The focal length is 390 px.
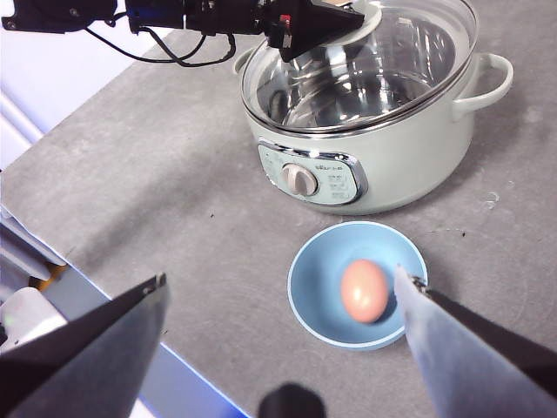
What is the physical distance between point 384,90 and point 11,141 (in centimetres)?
136.1

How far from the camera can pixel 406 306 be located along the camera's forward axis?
12.4cm

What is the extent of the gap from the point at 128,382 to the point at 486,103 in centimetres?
34.5

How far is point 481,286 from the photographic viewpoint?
362 millimetres

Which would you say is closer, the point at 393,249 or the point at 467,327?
the point at 467,327

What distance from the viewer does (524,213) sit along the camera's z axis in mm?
393

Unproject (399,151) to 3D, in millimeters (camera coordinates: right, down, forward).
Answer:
(103, -51, 356)

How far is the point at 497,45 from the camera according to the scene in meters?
0.558

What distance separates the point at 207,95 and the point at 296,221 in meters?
0.351

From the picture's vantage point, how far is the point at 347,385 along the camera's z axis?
343mm

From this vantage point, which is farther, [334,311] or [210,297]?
[210,297]

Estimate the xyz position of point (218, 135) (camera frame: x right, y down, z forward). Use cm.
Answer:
(-10.7, -11.4, 62.0)

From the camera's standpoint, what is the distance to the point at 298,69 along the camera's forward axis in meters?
0.481

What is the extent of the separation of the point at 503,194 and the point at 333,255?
19.1 centimetres

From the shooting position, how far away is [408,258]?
1.177ft

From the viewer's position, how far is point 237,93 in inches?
26.65

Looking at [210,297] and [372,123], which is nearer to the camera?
[372,123]

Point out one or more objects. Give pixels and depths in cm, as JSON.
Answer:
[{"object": "blue plate", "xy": [305, 287], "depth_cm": 37.1}, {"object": "egg", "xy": [365, 291], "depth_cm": 35.1}]
